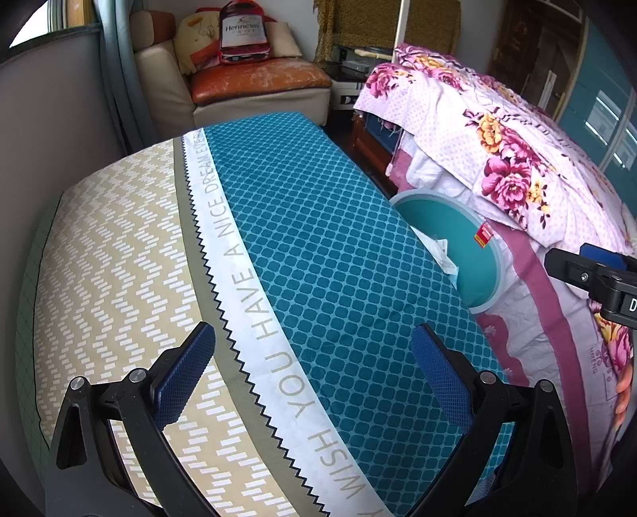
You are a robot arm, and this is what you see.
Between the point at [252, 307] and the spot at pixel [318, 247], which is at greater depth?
the spot at pixel [318, 247]
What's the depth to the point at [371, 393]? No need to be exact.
17 centimetres
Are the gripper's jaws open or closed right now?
The gripper at the bottom of the view is open, with its jaws spread wide apart.
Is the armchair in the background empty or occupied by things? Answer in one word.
Occupied
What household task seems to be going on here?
Handling bedding or laundry
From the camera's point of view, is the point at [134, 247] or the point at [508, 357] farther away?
the point at [508, 357]
